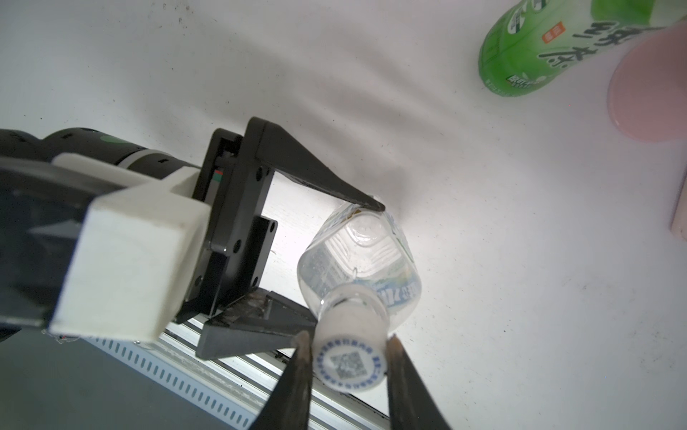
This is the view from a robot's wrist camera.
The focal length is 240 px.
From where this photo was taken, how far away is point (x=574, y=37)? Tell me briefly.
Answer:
Along the camera's viewing axis, point (x=574, y=37) is 144 mm out.
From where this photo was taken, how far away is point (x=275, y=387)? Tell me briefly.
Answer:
Along the camera's viewing axis, point (x=275, y=387) is 70 mm out.
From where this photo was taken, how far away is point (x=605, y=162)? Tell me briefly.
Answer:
Along the camera's viewing axis, point (x=605, y=162) is 247 mm out.
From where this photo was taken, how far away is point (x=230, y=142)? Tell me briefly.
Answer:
Along the camera's viewing axis, point (x=230, y=142) is 131 mm out.
